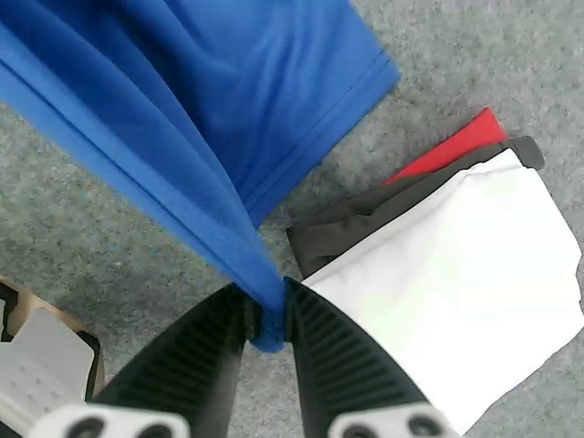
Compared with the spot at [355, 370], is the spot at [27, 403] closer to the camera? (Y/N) N
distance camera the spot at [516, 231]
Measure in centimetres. Approximately 25.5 cm
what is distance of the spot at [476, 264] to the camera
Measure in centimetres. Approximately 25.7 cm
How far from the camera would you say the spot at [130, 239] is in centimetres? Approximately 24.7 cm
